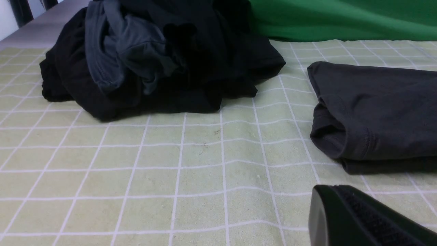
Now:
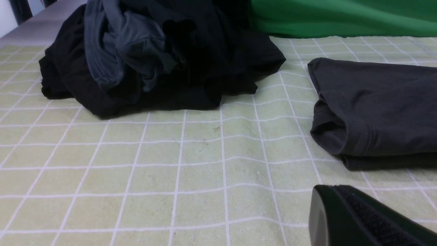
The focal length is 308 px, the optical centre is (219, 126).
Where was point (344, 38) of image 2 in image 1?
[343, 42]
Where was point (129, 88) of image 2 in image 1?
[129, 91]
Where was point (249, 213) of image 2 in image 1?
[249, 216]
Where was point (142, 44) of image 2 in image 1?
[143, 47]
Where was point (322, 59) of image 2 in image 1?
[322, 63]
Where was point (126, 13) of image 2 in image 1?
[127, 17]
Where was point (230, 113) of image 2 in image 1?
[230, 117]
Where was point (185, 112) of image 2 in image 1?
[185, 115]
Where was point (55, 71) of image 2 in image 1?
[56, 74]
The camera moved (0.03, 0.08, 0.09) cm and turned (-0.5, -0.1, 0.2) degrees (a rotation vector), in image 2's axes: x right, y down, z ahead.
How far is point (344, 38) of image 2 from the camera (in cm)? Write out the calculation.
Same point in image 1: (343, 42)
Lens distortion: small
Corrected for the turn = (343, 42) rotated by (0.5, 0.1, -0.2) degrees = (344, 39)
Parallax in y = 39 − 38 = 1 px, too small to triangulate
Estimated depth ≈ 60.7 cm
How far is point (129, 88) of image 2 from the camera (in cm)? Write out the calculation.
Same point in image 1: (129, 91)
Lens distortion: small
Corrected for the turn = (129, 91) rotated by (0.5, 0.1, -0.2) degrees = (129, 89)
Parallax in y = 89 − 88 = 1 px, too small to triangulate
Estimated depth ≈ 37.4 cm
